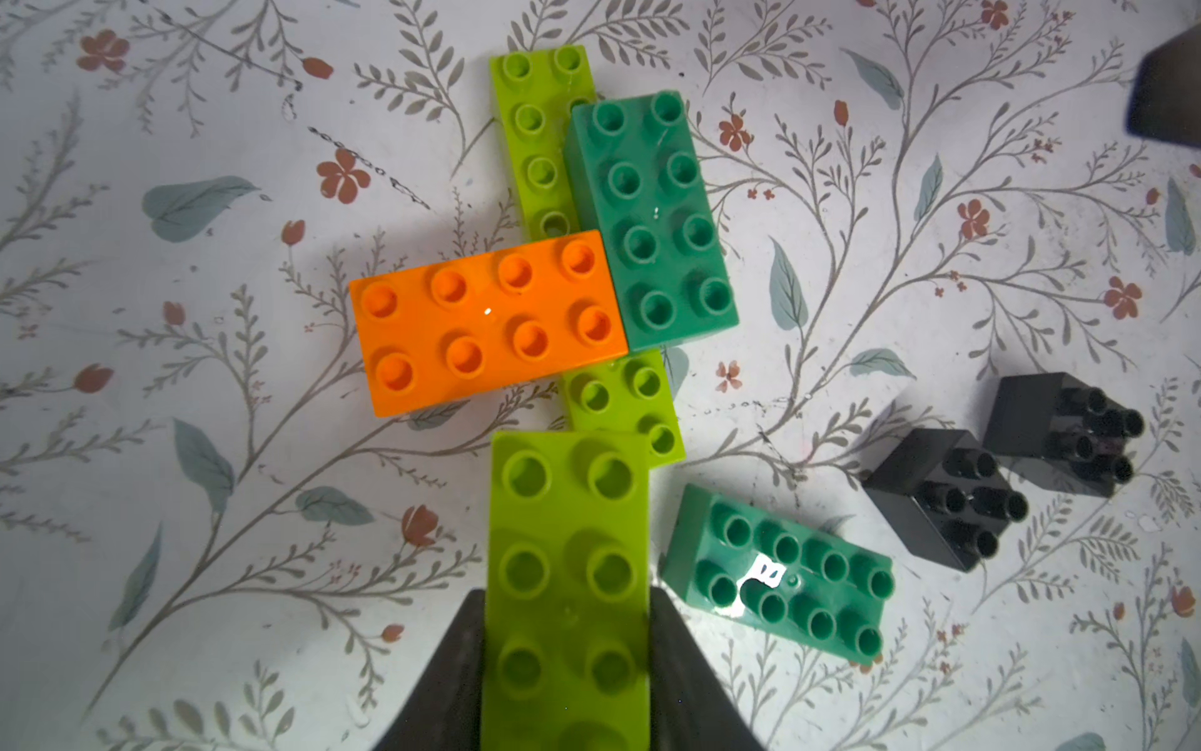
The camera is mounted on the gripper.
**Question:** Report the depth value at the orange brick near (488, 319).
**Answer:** Approx. 0.110m.

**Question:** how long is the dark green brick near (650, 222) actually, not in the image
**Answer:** Approx. 0.068m.

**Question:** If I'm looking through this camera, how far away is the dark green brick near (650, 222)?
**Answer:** Approx. 0.121m.

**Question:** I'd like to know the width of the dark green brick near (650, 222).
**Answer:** Approx. 0.033m.

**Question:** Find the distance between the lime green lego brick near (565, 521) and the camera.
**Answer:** Approx. 0.078m.

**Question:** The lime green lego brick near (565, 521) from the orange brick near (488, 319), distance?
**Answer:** Approx. 0.054m.

